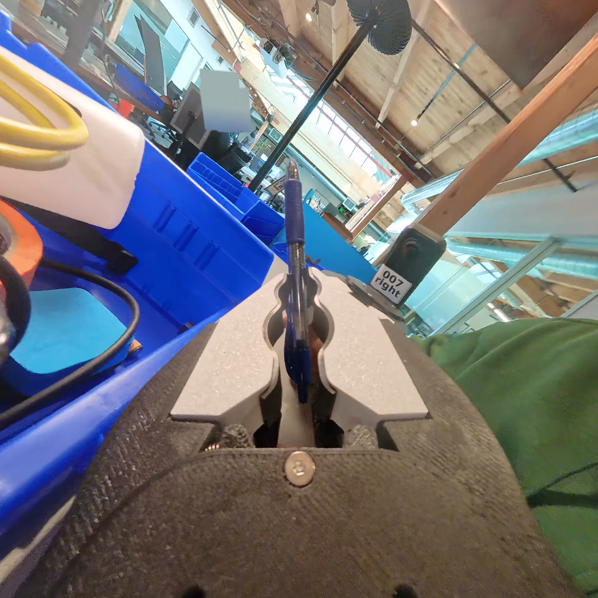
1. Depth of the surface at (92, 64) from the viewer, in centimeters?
160.9 cm
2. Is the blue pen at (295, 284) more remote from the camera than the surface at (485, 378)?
no
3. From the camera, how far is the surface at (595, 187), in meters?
2.526 m
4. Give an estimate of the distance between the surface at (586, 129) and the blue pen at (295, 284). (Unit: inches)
109.6 in
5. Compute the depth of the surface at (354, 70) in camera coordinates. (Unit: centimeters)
468.5 cm
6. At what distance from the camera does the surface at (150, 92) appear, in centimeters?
189.6 cm
